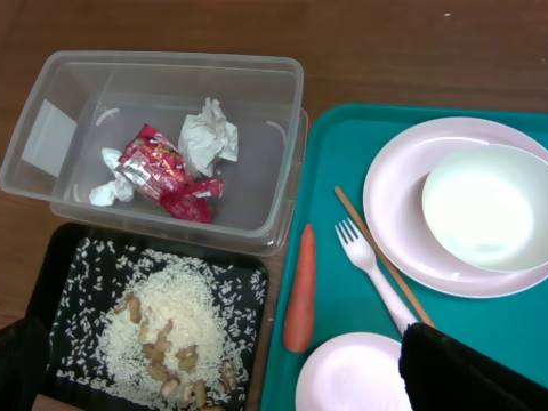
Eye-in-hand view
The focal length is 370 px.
(1) Which way, and how far, should the hand shift sideways to be centered on the red wrapper at (159, 171)? Use a full sentence.
Solution: The left/right displacement of the red wrapper at (159, 171) relative to the tool tip is 7.7 centimetres left.
(2) How long is a straight line from the fingertips to the chopstick at (360, 222)? Use a full sentence.
Solution: The chopstick at (360, 222) is located 33.1 centimetres from the end effector's fingertips.
(3) Is the black tray at (71, 299) located at the right of the gripper, in this picture?
Solution: Nope.
(4) How far does the plate at (395, 194) sit to either side of the jaws? Use a full sentence.
Solution: With respect to the gripper tips, the lateral displacement of the plate at (395, 194) is 18.1 centimetres right.
(5) Determine the axial distance between the fingertips and the teal tray at (330, 150). Use a full sentence.
Solution: Measured along the approach axis, the fingertips are short of the teal tray at (330, 150) by 34.5 centimetres.
(6) Please report the distance between the fingertips and the bowl at (493, 206). Reply in plain English.
Solution: Straight-line range from the fingertips to the bowl at (493, 206): 38.5 centimetres.
